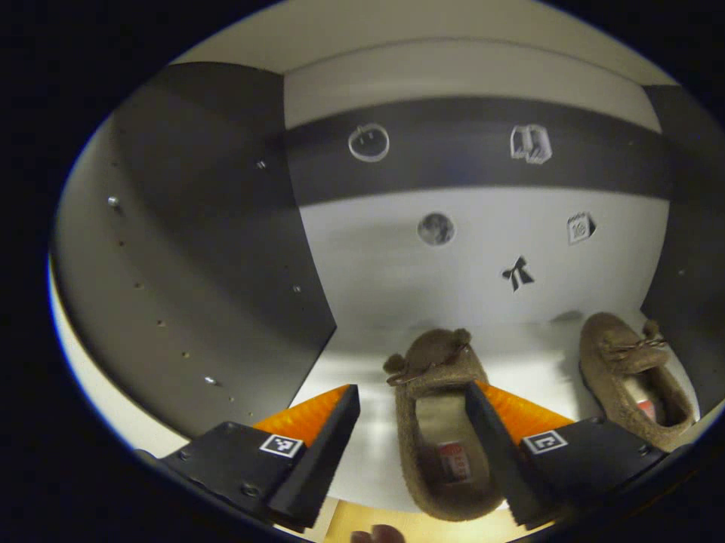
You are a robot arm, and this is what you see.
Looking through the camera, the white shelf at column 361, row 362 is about 11 inches away.
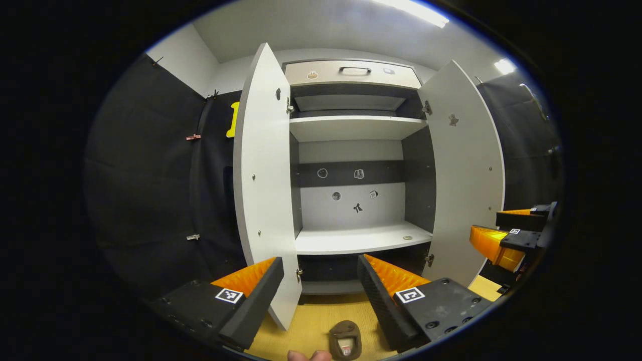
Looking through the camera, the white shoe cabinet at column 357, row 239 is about 20 inches away.
